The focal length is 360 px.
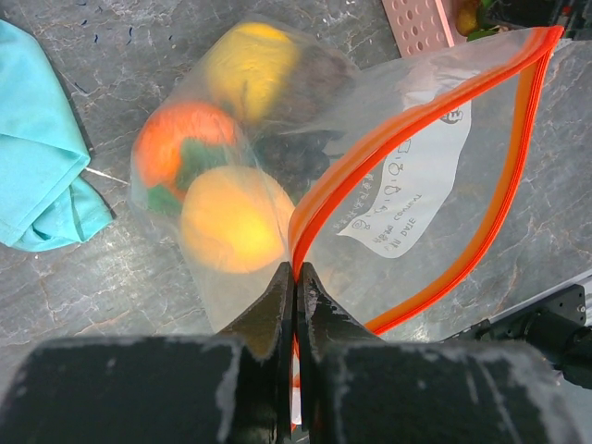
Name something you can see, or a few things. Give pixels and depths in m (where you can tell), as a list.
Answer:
- yellow lemon (248,63): 0.300 m
- bag (407,194)

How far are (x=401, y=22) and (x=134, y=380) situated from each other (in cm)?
40.8

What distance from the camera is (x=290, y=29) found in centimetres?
34.2

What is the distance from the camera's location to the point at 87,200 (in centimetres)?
30.5

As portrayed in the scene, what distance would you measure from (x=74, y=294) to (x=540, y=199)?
56.4 cm

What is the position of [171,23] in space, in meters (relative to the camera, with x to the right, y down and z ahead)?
(-0.113, -0.172, 0.310)

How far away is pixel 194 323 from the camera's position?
14.15 inches

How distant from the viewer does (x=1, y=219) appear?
0.280 meters

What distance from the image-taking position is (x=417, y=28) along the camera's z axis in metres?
0.339

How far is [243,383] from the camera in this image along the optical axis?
0.036m

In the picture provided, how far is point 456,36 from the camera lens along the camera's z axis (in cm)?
36.4

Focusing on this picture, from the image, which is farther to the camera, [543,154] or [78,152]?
[543,154]

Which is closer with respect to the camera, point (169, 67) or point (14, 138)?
point (14, 138)

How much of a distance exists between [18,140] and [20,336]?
0.169 meters

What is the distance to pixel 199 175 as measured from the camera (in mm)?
287

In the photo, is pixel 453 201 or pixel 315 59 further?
pixel 453 201

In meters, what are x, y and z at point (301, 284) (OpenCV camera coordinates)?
(0.000, 0.020, 0.116)

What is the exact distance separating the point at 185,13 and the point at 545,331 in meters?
0.564
